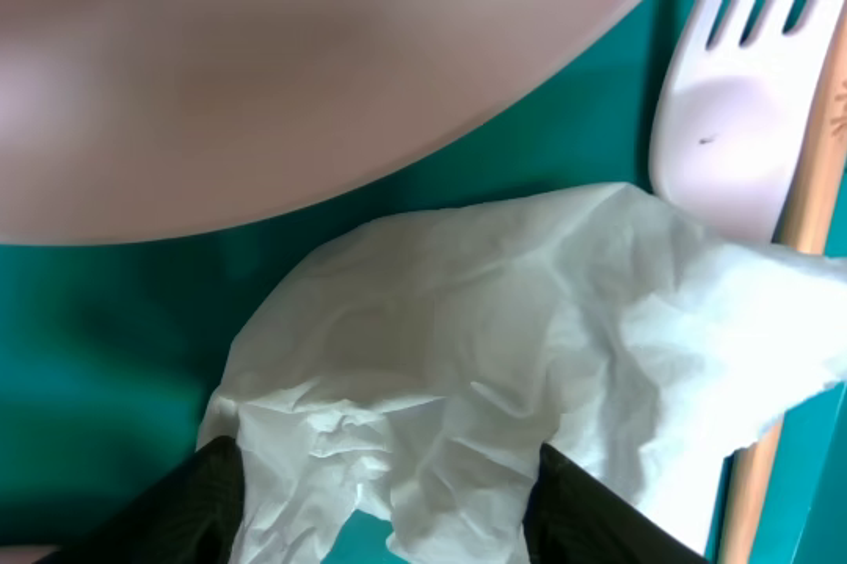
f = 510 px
To push the white napkin at (x=556, y=318) out of the shot without it ever being centred, should the camera turn left or right?
(1) left
(2) right
1
Suppose another picture is butted against this photo's left edge. Is the white napkin at (x=556, y=318) nearer that shared border than the opposite edge?
(1) no
(2) yes
1
